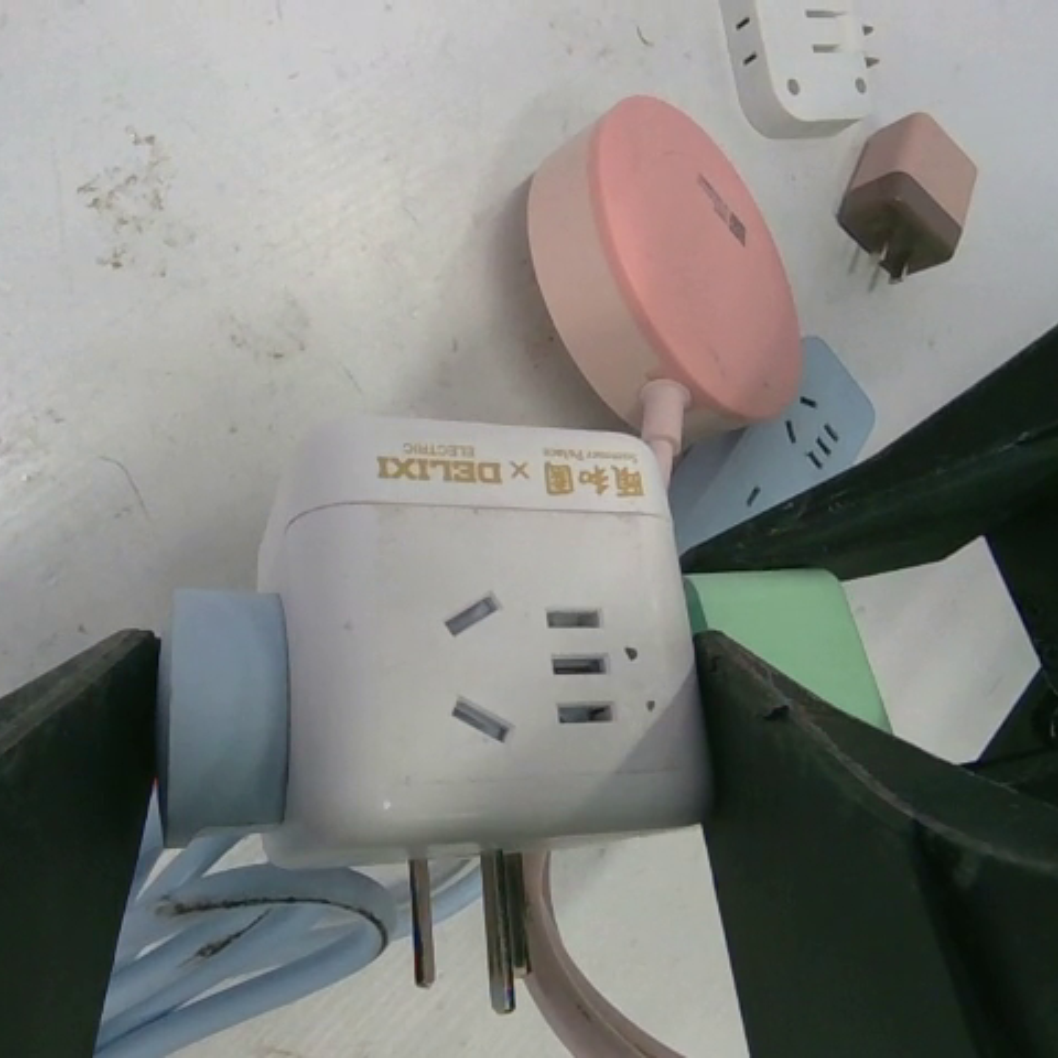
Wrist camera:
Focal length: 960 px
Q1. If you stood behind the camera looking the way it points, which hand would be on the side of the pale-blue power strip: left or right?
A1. right

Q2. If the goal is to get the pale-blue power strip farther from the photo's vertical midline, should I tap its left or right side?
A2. left

